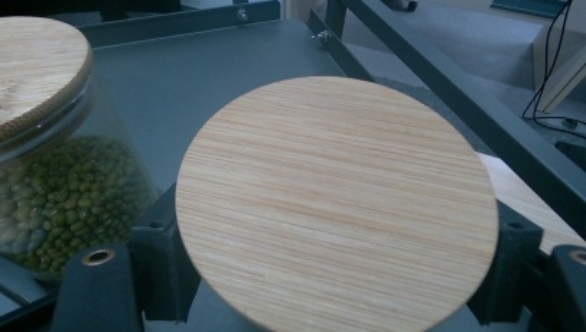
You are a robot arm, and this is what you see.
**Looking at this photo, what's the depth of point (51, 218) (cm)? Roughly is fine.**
10 cm

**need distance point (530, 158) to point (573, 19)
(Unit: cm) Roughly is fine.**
144 cm

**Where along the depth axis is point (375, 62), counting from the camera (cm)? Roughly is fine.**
153 cm

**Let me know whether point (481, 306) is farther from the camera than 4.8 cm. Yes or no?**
yes

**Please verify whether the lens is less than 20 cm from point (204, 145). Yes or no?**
yes

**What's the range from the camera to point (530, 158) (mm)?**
115 mm

